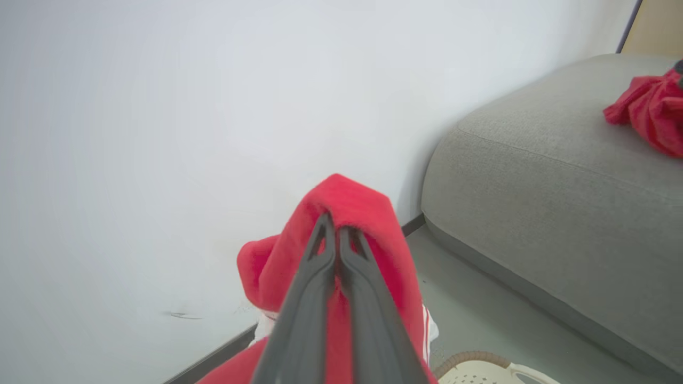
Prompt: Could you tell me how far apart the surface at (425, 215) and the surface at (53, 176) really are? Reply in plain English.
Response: It's about 61.0 cm.

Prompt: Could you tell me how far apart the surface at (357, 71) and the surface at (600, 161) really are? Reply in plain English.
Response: It's about 35.8 cm.

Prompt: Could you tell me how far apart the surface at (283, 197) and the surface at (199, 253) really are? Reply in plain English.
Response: It's about 13.6 cm.

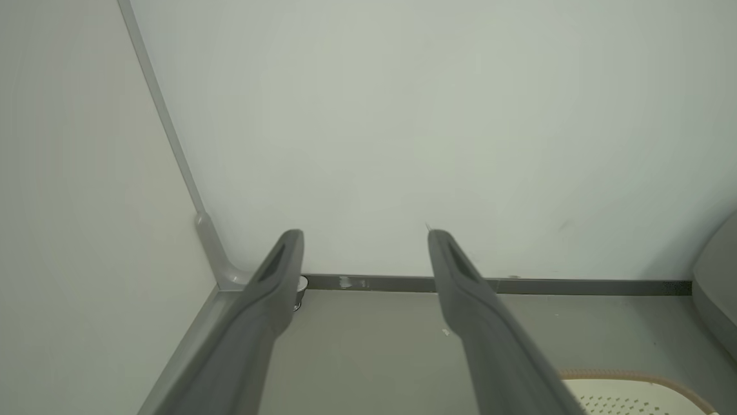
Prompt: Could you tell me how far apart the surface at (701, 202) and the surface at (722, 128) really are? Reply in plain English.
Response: It's about 14.7 cm.

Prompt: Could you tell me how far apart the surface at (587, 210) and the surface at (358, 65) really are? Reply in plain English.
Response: It's about 49.7 cm.

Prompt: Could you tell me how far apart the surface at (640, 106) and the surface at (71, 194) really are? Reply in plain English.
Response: It's about 81.5 cm.

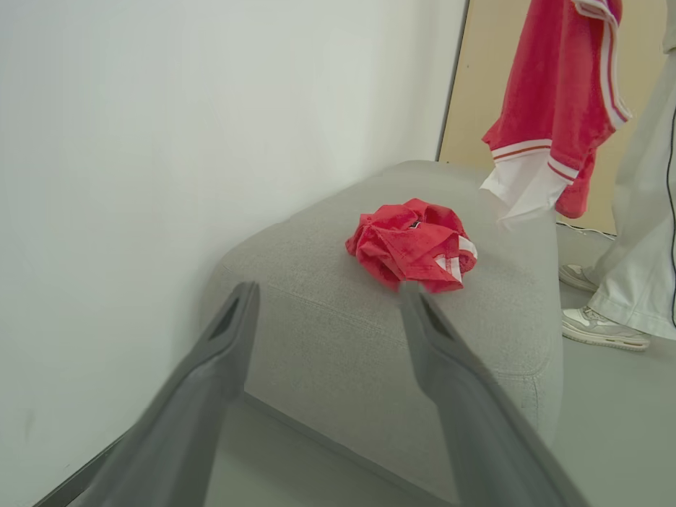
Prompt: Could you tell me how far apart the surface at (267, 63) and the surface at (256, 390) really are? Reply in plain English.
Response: It's about 55.7 cm.

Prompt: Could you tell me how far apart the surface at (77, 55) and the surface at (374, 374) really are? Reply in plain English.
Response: It's about 50.4 cm.

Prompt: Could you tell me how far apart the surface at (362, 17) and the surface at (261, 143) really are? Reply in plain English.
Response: It's about 43.8 cm.

